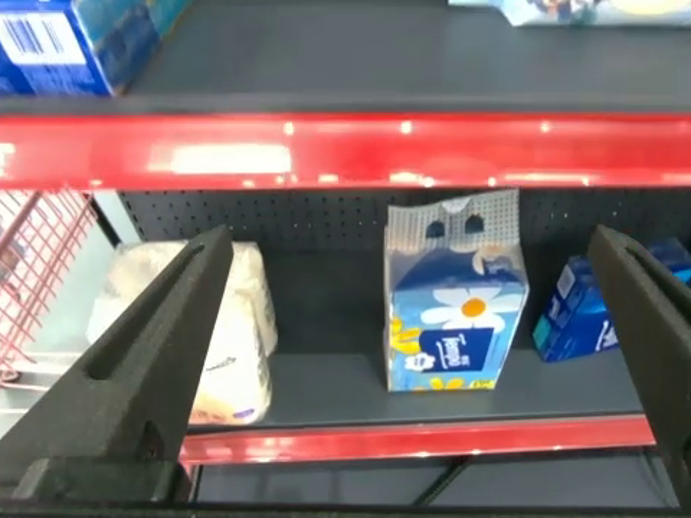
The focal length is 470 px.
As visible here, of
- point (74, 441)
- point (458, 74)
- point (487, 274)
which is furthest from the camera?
point (487, 274)

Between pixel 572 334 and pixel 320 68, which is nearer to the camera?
pixel 320 68

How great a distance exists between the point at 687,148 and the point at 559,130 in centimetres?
7.4

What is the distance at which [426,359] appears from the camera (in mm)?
518

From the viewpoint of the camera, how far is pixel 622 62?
28.1 cm

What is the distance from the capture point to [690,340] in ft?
0.269

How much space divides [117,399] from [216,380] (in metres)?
0.444

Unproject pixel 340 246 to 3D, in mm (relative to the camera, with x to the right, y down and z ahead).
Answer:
(-7, -19, 735)

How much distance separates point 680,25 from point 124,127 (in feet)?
1.187

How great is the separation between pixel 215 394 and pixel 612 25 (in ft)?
1.612

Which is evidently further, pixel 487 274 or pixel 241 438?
pixel 241 438

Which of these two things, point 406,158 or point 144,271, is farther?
point 144,271

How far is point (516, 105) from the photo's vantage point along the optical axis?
10.01 inches

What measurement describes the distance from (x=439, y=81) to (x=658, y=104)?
122 mm

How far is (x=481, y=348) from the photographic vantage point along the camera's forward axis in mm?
506

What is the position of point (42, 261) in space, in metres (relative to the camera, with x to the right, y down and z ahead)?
(-0.359, 0.003, 0.576)

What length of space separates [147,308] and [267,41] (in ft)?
0.854

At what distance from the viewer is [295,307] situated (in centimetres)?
66.9

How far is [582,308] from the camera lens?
50.8cm

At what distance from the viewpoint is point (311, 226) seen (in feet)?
2.315

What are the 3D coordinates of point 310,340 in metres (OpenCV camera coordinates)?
(-0.046, 0.109, 0.635)

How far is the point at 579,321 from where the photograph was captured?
0.528 m

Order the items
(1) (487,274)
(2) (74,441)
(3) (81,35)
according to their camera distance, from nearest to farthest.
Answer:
(2) (74,441) → (3) (81,35) → (1) (487,274)
